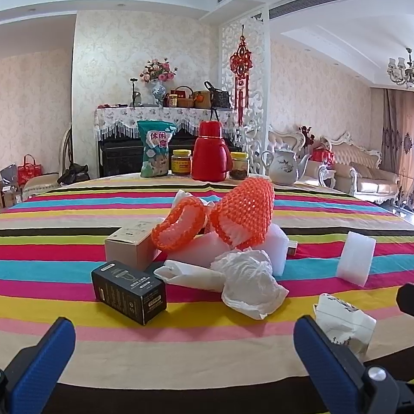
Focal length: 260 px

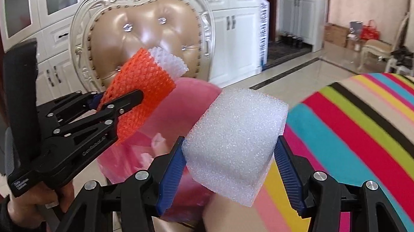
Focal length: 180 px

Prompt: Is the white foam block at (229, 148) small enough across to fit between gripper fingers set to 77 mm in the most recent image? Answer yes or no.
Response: yes

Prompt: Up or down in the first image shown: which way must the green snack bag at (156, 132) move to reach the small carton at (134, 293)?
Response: down

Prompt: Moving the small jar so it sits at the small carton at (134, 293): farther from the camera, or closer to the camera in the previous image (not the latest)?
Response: closer

